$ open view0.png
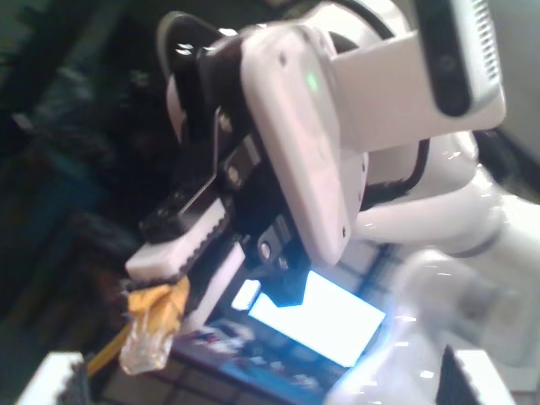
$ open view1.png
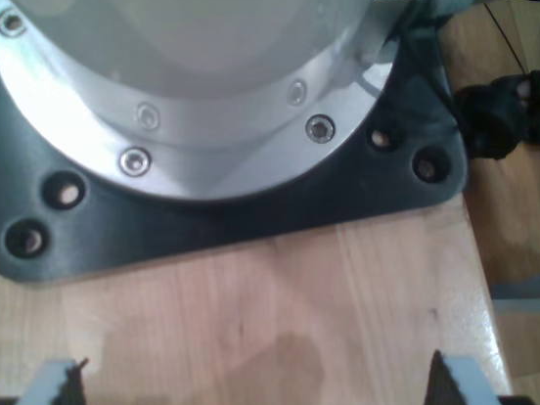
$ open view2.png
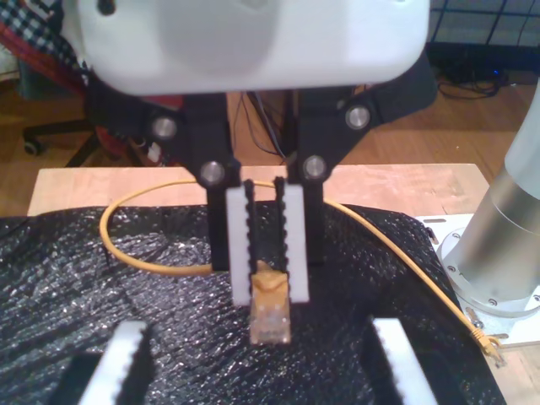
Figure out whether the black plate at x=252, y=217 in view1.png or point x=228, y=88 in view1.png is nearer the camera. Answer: Point x=228, y=88 in view1.png.
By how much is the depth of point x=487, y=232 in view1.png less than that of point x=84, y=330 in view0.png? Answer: 1.22 m.
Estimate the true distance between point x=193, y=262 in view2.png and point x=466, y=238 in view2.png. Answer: 0.31 m.
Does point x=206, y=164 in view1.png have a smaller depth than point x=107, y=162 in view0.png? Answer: Yep.
